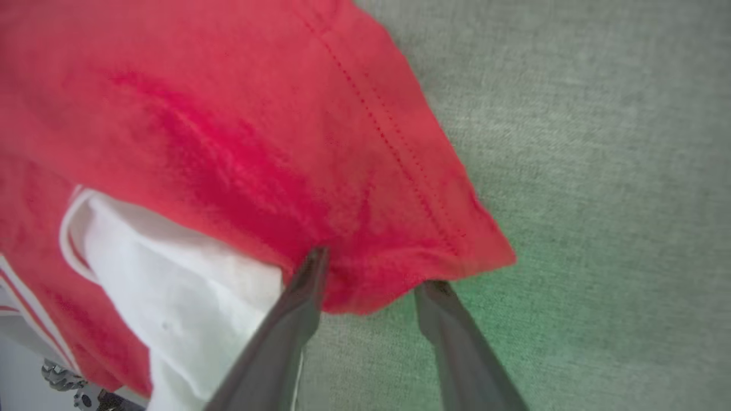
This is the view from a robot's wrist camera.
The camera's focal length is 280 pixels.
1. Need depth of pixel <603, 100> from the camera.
It's about 8.7 centimetres away.
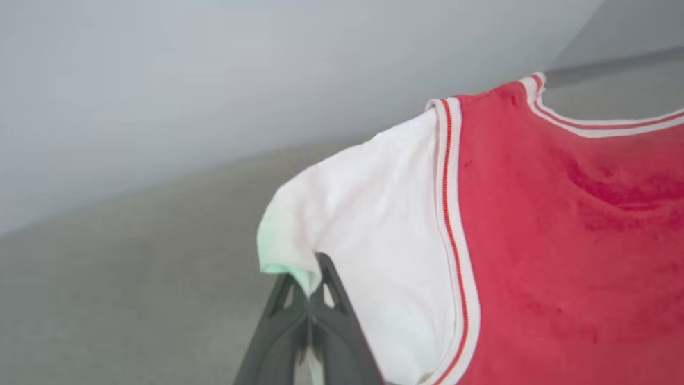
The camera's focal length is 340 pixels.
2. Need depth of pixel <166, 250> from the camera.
It's about 27.9 centimetres away.
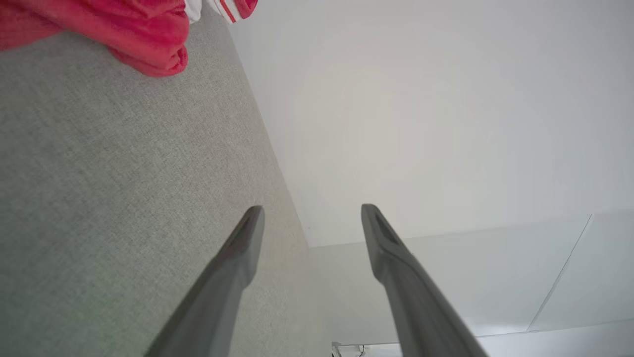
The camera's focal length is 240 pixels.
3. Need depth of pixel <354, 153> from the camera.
It's about 63.5 centimetres away.
